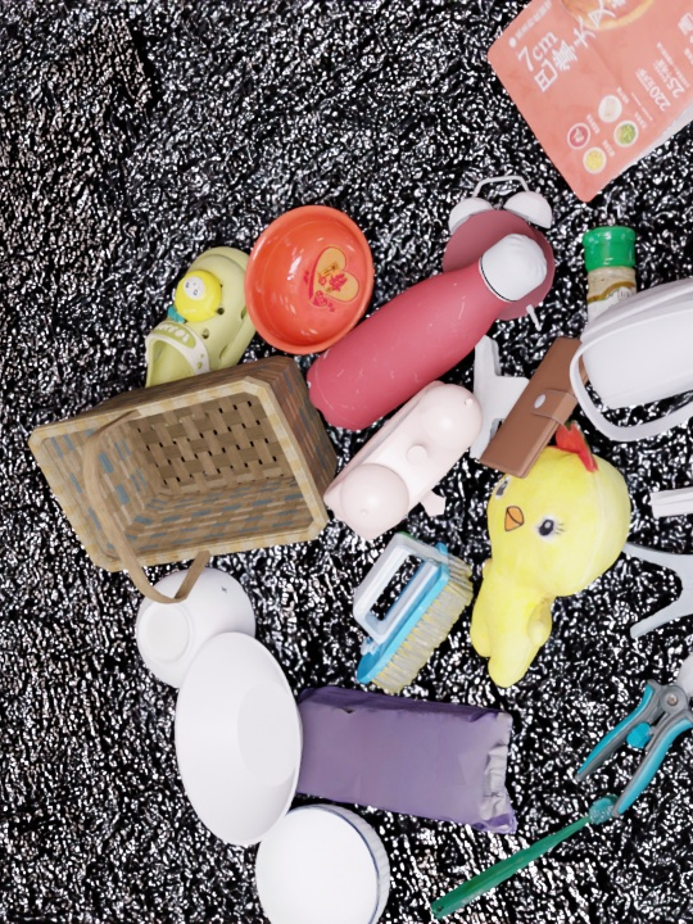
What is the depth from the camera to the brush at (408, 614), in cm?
96.3
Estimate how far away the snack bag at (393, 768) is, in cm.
97.0
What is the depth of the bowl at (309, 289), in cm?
103.7
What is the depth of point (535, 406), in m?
0.90
